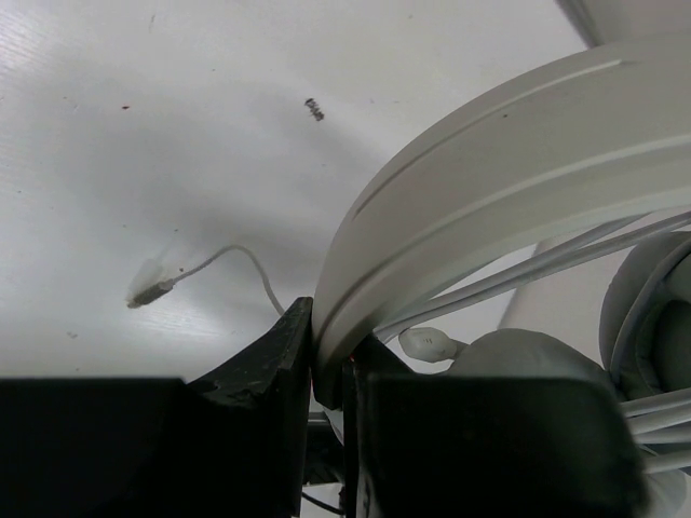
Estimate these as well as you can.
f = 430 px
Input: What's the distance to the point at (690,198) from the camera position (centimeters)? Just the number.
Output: 6.5
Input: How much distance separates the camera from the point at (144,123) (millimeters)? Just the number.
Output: 381
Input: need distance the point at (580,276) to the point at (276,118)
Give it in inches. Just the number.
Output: 24.0
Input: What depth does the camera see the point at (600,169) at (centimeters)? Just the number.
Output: 6.8
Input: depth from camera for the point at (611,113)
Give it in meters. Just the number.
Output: 0.072
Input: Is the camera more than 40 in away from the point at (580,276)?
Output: No.
